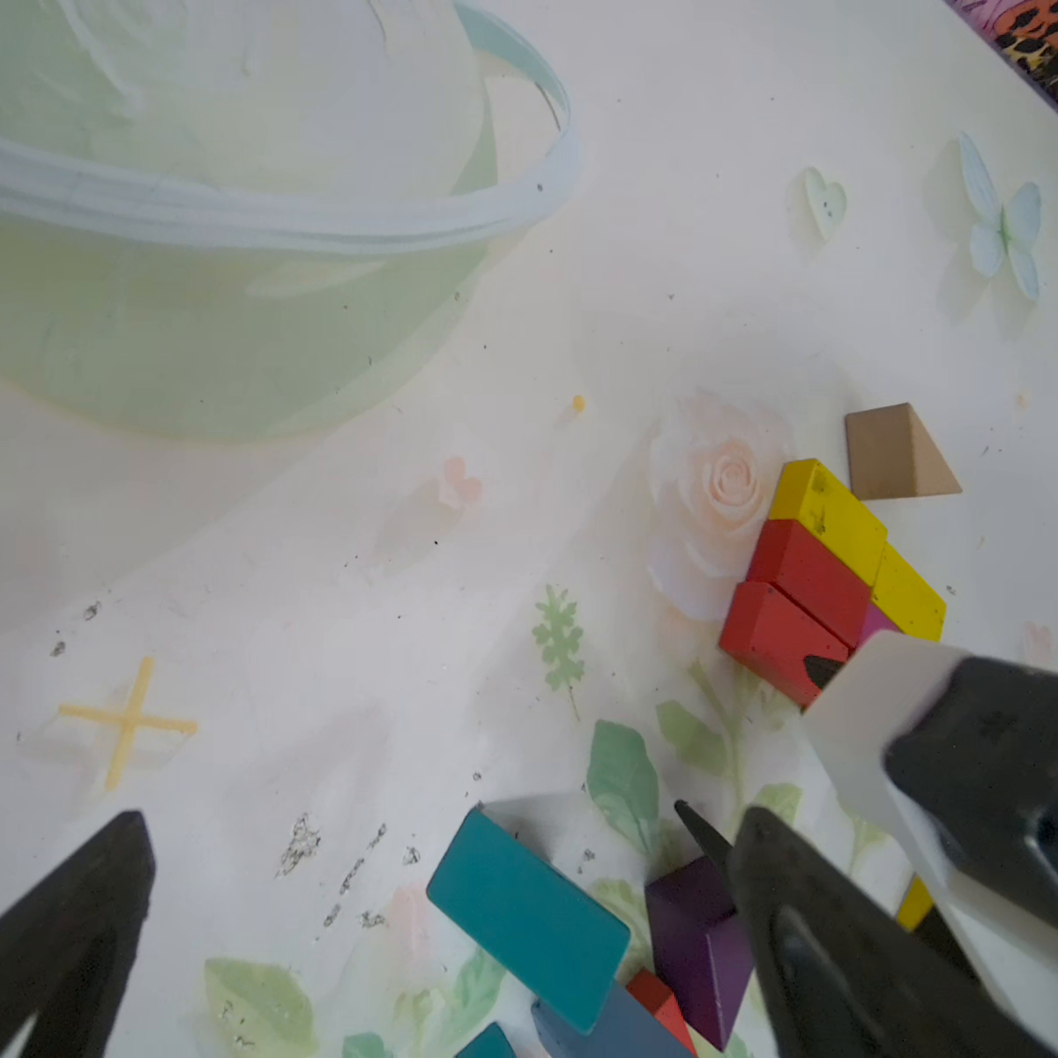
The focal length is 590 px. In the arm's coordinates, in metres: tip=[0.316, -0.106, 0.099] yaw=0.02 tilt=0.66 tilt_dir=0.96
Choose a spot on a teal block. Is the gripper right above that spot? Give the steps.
Teal block: pixel (530, 916)
Going straight down, the gripper lands at: (322, 706)
Offset right in the image ≈ 0.059 m
Offset up in the image ≈ -0.061 m
Image right, in the arm's axes = (cos(yaw), sin(yaw)) = (cos(0.02), sin(0.02)) = (1.000, 0.020)
Image up, in the arm's axes = (-sin(yaw), cos(yaw)) = (-0.020, 1.000)
Move = offset right * image right + offset up * image up = 0.059 * (1.000, 0.020) + (-0.061) * (-0.020, 1.000) = (0.060, -0.060) m
Goal = tip + move = (0.316, -0.106) + (0.060, -0.060) = (0.376, -0.166) m
Distance to move = sqrt(0.060^2 + (-0.060)^2) = 0.085 m
Lined up (within 0.02 m)? 0.085 >= 0.02, so no
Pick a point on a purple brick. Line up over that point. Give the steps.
Purple brick: pixel (700, 942)
Going straight down, the gripper lands at: (322, 706)
Offset right in the image ≈ 0.126 m
Offset up in the image ≈ -0.085 m
Image right, in the arm's axes = (cos(yaw), sin(yaw)) = (cos(0.02), sin(0.02)) = (1.000, 0.020)
Image up, in the arm's axes = (-sin(yaw), cos(yaw)) = (-0.020, 1.000)
Move = offset right * image right + offset up * image up = 0.126 * (1.000, 0.020) + (-0.085) * (-0.020, 1.000) = (0.128, -0.082) m
Goal = tip + move = (0.316, -0.106) + (0.128, -0.082) = (0.444, -0.188) m
Distance to move = sqrt(0.128^2 + (-0.082)^2) = 0.152 m
Lined up to begin with (within 0.02 m)? 0.152 >= 0.02, so no
